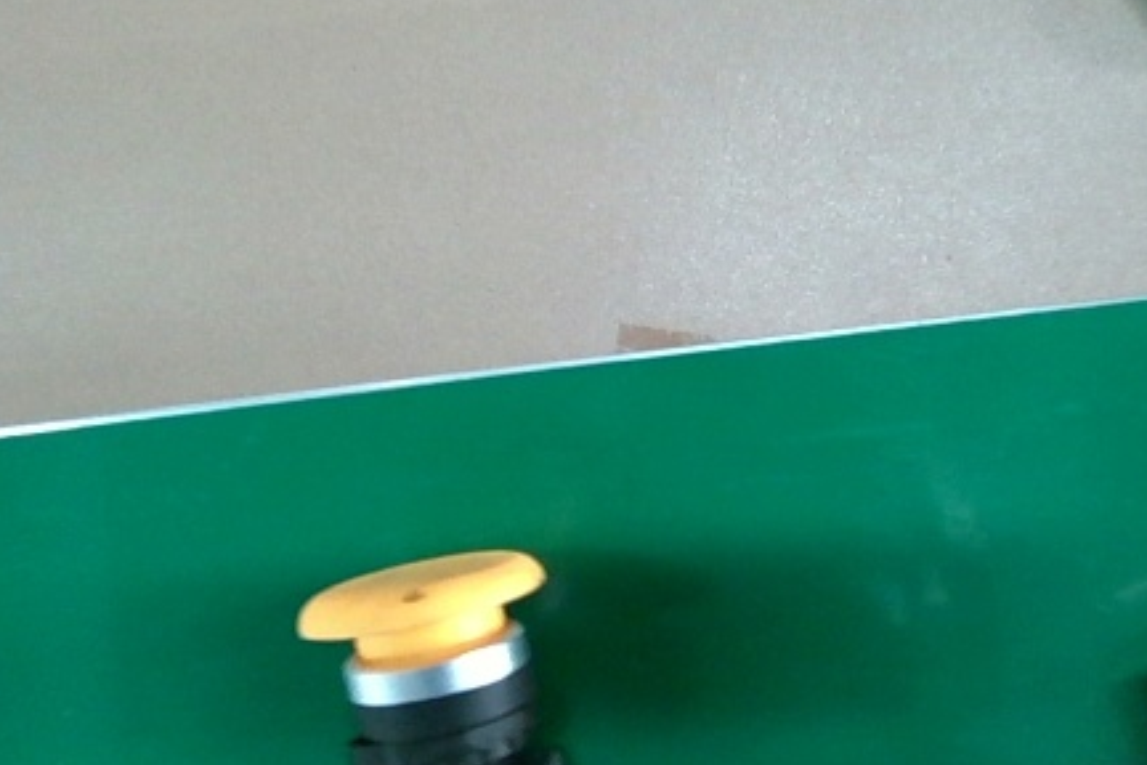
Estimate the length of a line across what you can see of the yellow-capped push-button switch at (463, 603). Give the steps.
True span ≈ 3.8 cm
Opposite edges: (317, 640), (544, 583)
Apparent span = sqrt((544 - 317)^2 + (640 - 583)^2) = 234 px
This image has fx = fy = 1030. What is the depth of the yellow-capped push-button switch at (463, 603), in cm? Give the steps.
Depth = focal length * true span / apparent span = 1030 * 3.8 / 234 = 16.7 cm
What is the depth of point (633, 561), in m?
0.183
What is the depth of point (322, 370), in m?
0.257
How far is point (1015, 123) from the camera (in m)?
0.243
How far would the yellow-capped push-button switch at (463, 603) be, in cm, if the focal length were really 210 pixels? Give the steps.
Depth = focal length * true span / apparent span = 210 * 3.8 / 234 = 3.4 cm
